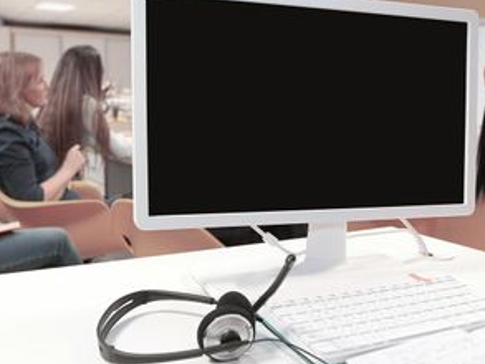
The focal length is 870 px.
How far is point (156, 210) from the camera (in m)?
1.126
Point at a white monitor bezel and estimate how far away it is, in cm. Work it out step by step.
Position in the image: (293, 2)
Opposite edges: (134, 88), (475, 118)
Size in the image = √((475 − 134)² + (118 − 88)²) = 342 px
Actual size ≈ 43.3 cm
Depth = focal length × actual size ÷ size in the image = 870 × 43.3 ÷ 342 = 110.1 cm
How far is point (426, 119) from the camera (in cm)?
129.0
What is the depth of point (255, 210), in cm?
118.2
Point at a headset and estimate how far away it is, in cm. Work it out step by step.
Position in the image: (211, 331)
Opposite edges: (98, 340), (280, 285)
Size in the image = √((280 − 98)² + (340 − 285)²) = 190 px
Actual size ≈ 21.1 cm
Depth = focal length × actual size ÷ size in the image = 870 × 21.1 ÷ 190 = 96.6 cm
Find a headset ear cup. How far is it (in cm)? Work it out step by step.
Position in the image: (227, 328)
Opposite edges: (207, 354), (247, 301)
Size in the image = √((247 − 207)² + (354 − 301)²) = 66 px
Actual size ≈ 7.3 cm
Depth = focal length × actual size ÷ size in the image = 870 × 7.3 ÷ 66 = 96.2 cm
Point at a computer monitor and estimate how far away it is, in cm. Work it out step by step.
Position in the image: (297, 111)
Opposite edges: (134, 98), (472, 121)
Size in the image = √((472 − 134)² + (121 − 98)²) = 339 px
Actual size ≈ 46.4 cm
Depth = focal length × actual size ÷ size in the image = 870 × 46.4 ÷ 339 = 119.1 cm
